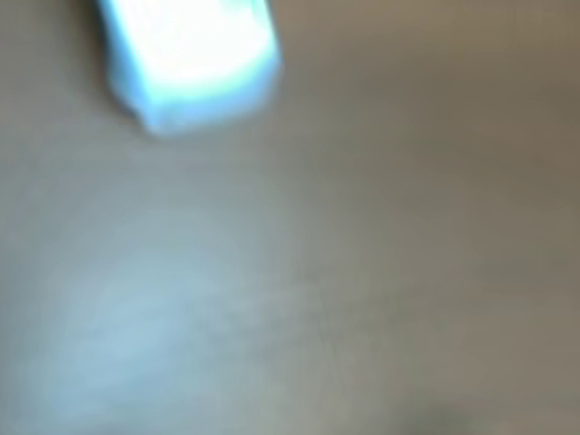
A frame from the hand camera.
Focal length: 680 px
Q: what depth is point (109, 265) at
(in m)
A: 0.404
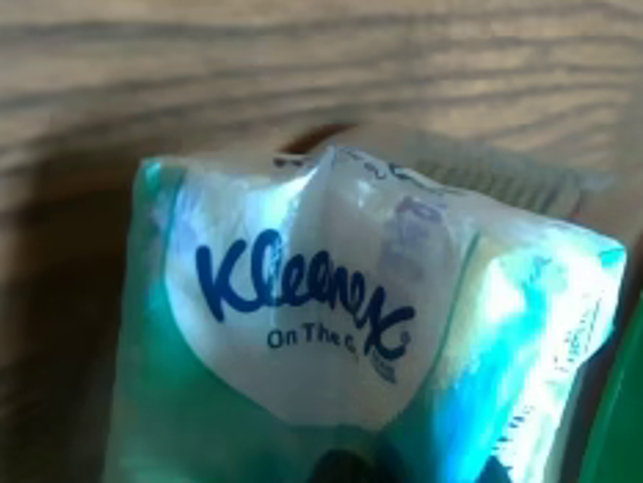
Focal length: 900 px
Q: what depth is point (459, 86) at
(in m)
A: 0.190
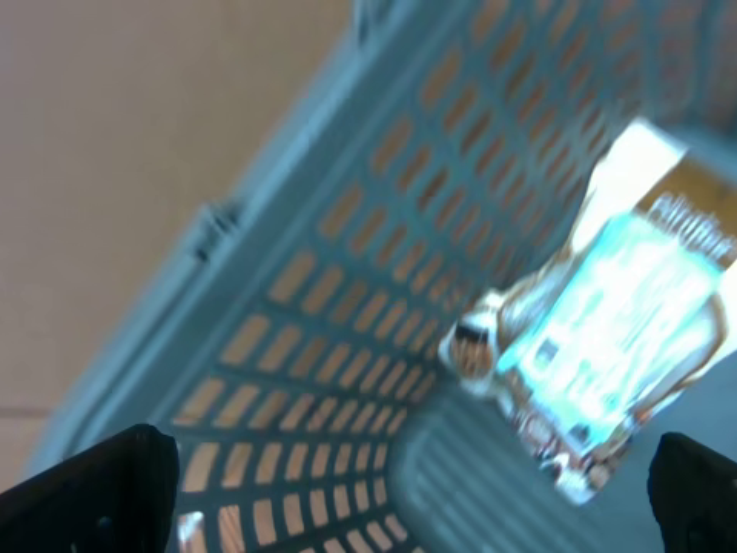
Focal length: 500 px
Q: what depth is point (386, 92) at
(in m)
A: 0.201
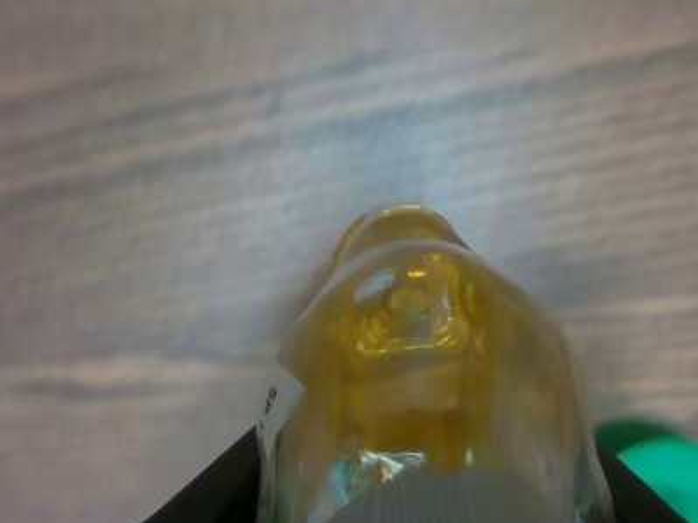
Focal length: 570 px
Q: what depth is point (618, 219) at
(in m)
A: 0.244
